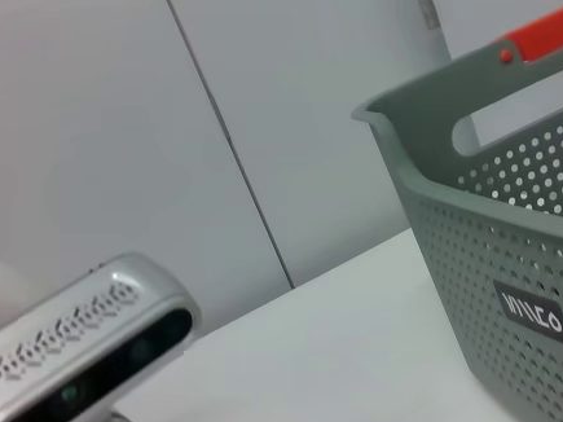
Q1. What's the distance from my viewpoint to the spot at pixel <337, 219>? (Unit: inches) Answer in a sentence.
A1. The spot at pixel <337, 219> sits 34.7 inches from the camera.

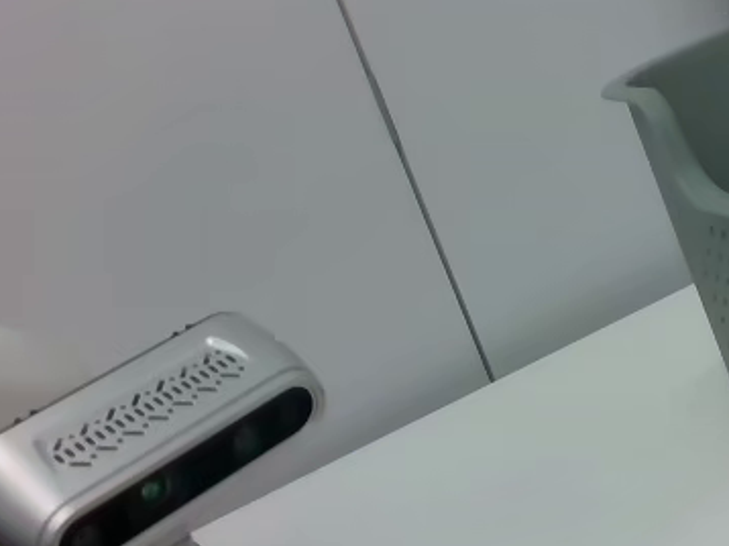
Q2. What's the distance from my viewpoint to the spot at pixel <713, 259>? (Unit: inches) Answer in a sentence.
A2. The spot at pixel <713, 259> sits 17.5 inches from the camera.

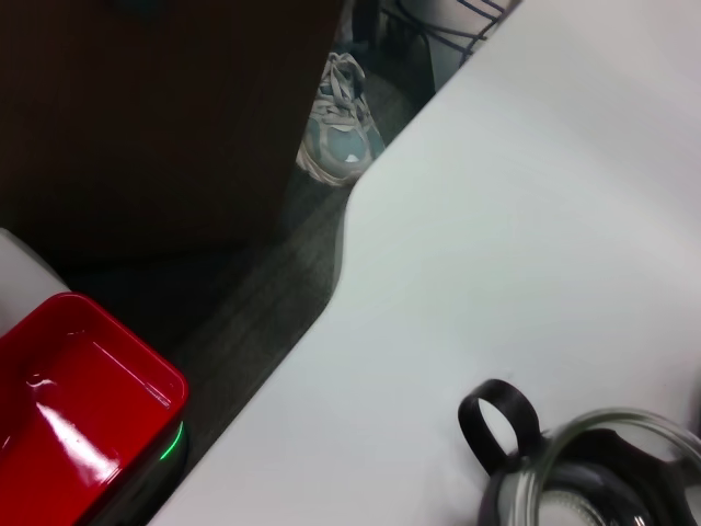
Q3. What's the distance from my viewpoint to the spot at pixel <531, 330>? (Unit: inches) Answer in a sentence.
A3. The spot at pixel <531, 330> sits 10.8 inches from the camera.

